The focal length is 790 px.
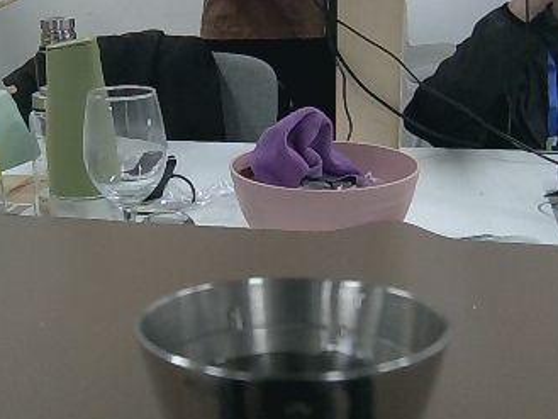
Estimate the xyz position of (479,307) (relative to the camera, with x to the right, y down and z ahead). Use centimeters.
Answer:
(11.9, 5.9, 48.3)

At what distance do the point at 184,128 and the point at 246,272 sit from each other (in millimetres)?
904

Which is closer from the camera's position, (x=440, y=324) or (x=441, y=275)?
(x=440, y=324)

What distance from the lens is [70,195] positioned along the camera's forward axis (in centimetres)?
75.7

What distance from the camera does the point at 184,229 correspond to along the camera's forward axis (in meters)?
0.616

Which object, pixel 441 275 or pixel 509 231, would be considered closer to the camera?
pixel 441 275

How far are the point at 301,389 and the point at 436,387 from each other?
26.7 centimetres

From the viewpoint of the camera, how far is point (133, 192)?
70.1 centimetres

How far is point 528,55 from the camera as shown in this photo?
122.5 cm

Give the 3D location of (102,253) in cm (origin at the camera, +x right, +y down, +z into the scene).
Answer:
(-12.8, 3.2, 56.7)

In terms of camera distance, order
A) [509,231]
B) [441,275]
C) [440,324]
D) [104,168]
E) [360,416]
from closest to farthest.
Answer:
[360,416], [440,324], [441,275], [104,168], [509,231]

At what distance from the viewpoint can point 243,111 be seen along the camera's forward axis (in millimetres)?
1439

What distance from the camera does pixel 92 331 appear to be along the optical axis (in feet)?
1.489

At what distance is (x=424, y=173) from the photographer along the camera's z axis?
1134 millimetres

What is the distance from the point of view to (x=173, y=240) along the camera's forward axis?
1.943 ft

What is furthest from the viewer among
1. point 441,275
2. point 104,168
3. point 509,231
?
point 509,231

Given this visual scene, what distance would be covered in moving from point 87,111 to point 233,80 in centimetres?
77.2

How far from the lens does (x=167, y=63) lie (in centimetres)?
140.1

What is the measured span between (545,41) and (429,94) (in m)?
0.204

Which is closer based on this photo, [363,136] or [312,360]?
[312,360]

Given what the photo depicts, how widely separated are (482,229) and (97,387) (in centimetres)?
61.8

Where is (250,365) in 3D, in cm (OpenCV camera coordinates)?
(-0.7, 4.0, 20.1)

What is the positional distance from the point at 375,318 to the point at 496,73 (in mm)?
1089
